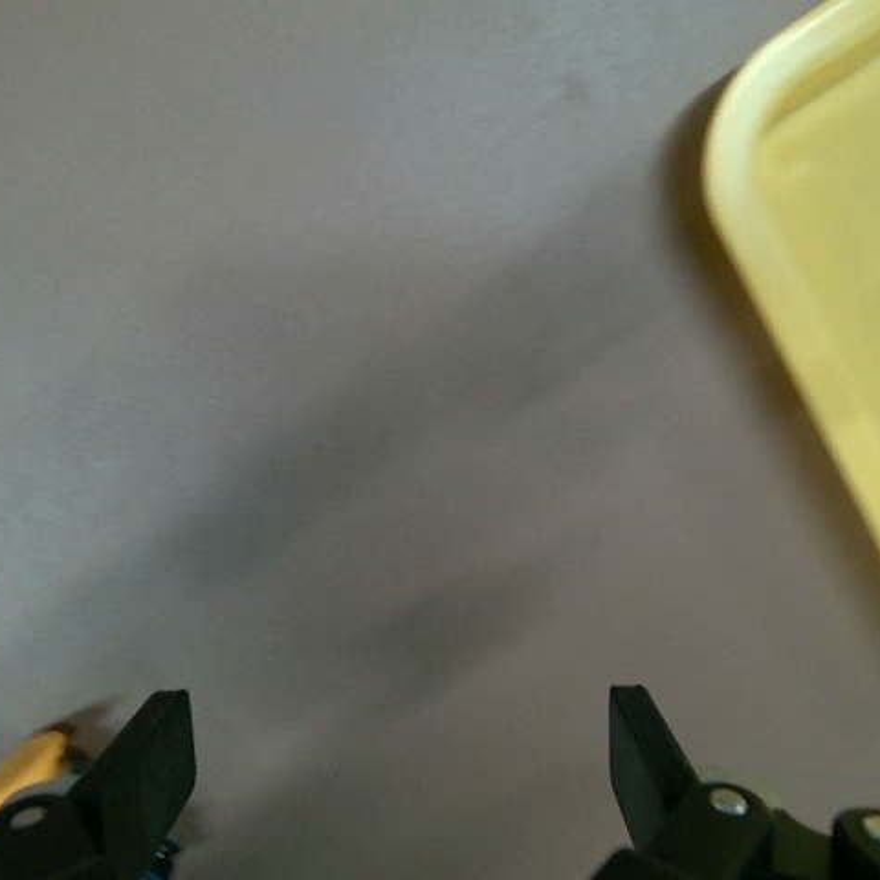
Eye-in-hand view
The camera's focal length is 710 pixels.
Straight-line range from the fingertips to the yellow tray located at 869,151: 22 cm.
